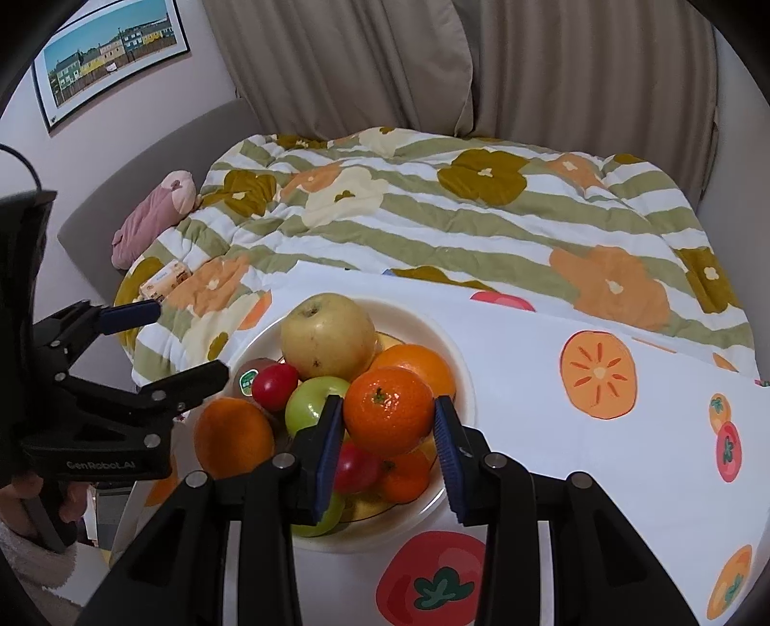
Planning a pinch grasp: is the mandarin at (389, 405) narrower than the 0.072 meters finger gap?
yep

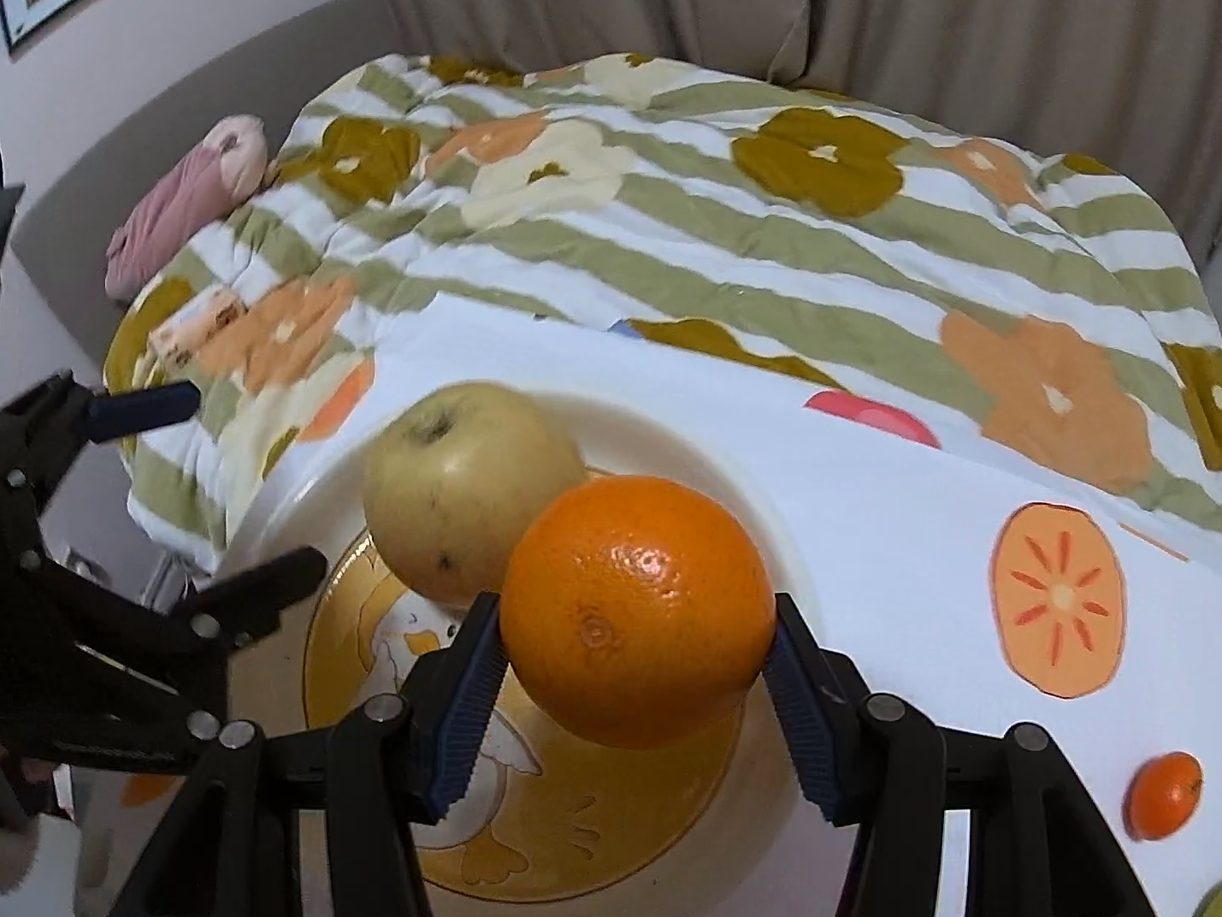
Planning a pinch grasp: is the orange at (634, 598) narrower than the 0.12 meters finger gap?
yep

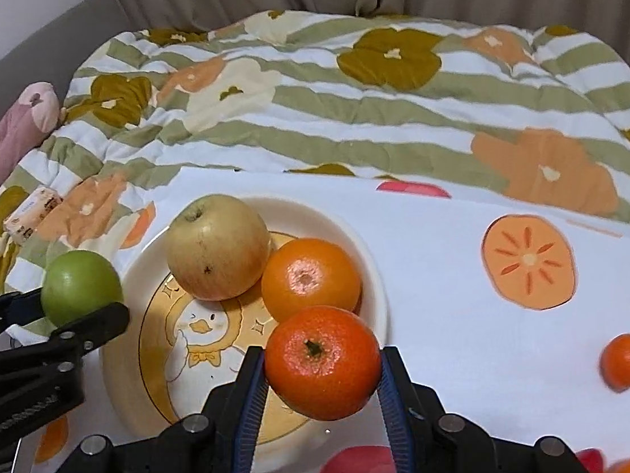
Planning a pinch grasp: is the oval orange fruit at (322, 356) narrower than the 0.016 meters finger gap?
nope

